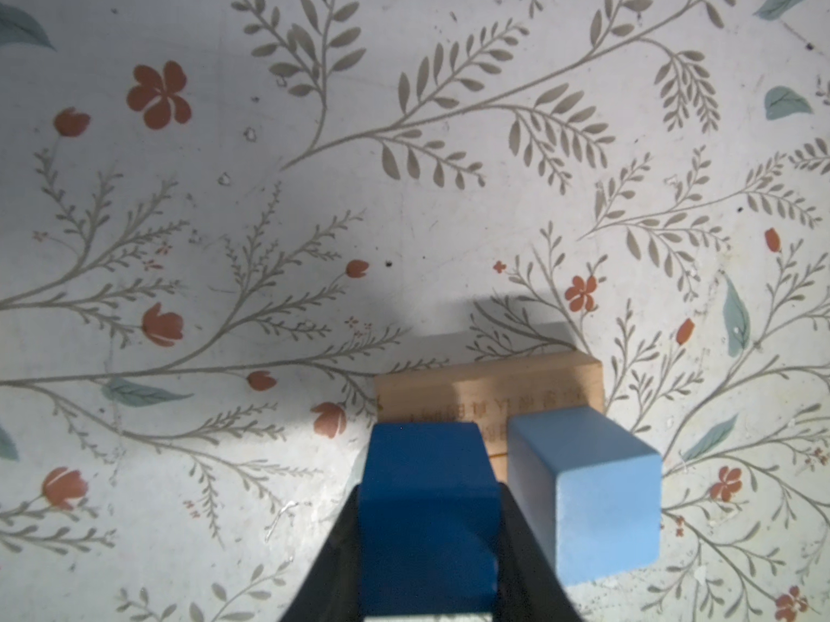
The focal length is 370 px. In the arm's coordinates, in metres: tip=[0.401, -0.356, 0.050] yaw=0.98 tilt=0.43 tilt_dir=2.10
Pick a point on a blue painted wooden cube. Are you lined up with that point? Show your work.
Blue painted wooden cube: at (584, 478)
Spot straight below the gripper: (424, 508)
Error right in the image: about 0.037 m
Error up in the image: about 0.009 m
Image right, in the arm's axes = (cos(yaw), sin(yaw)) = (cos(0.98), sin(0.98)) = (0.557, 0.830)
Image up, in the arm's axes = (-sin(yaw), cos(yaw)) = (-0.830, 0.557)
Move = error right * image right + error up * image up = 0.037 * (0.557, 0.830) + 0.009 * (-0.830, 0.557) = (0.013, 0.036) m
Target = tip + move = (0.401, -0.356) + (0.013, 0.036) = (0.414, -0.320) m
Distance to move = sqrt(0.013^2 + 0.036^2) = 0.038 m
Lined up (within 0.02 m)? 0.038 >= 0.02, so no
